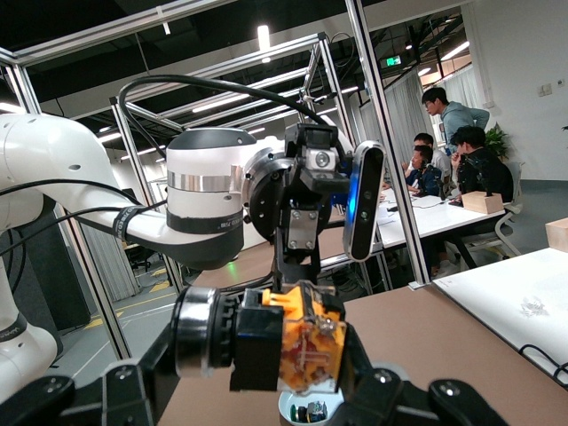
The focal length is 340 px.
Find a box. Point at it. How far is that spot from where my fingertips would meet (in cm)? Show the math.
Where the fingertips would meet: pixel (263, 339), depth ≈ 16.4 cm
Box: pixel (476, 201), depth ≈ 201.7 cm
Ahead = object depth - fingertip depth = 201.7 - 16.4 = 185.3 cm
Right of the fingertips ≈ 113.3 cm
Down from the fingertips ≈ -13.5 cm
Straight-line distance = √(ahead² + right² + down²) = √(185.3² + 113.3² + (-13.5)²) = 217.6 cm
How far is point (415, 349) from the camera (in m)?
0.904
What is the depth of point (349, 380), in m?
0.124
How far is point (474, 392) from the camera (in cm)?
10.3
